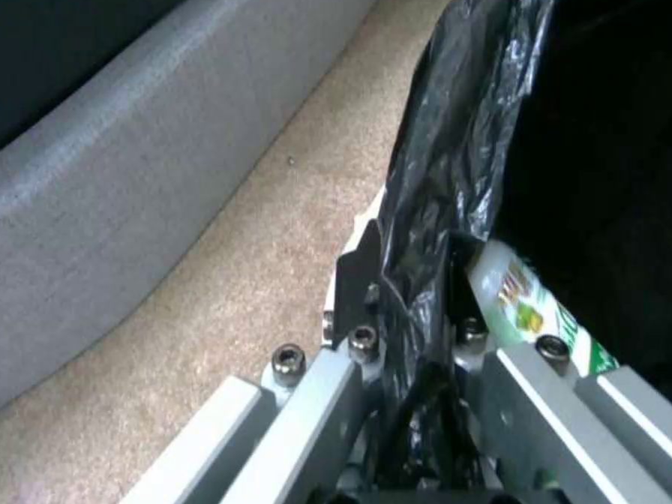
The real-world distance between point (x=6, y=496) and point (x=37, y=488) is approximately 3 centimeters.
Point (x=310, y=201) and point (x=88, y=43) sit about 25 centimeters from each other.
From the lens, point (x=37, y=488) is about 36 centimeters away.
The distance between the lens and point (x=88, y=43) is 30 centimeters.
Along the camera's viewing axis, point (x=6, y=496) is 36 centimeters out.
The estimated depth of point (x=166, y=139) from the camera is 37 centimeters.
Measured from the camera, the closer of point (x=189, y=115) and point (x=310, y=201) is point (x=189, y=115).
